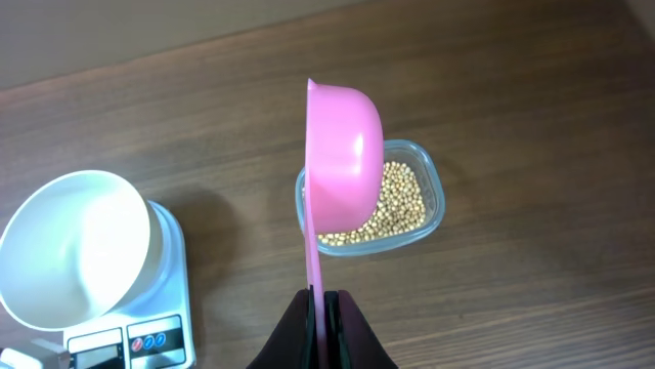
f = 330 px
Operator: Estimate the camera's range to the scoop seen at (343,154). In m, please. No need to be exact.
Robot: 0.11 m
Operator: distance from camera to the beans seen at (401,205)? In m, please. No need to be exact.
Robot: 0.40 m
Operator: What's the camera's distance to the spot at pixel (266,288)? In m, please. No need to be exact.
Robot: 0.41 m
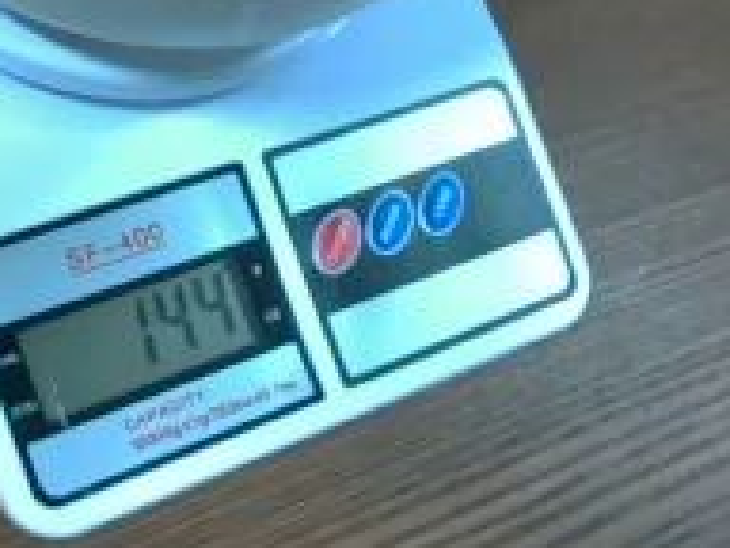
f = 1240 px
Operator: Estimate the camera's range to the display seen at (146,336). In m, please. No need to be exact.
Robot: 0.26 m
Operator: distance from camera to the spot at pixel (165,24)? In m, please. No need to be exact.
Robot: 0.21 m
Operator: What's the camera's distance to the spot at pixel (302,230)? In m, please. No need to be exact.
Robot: 0.28 m
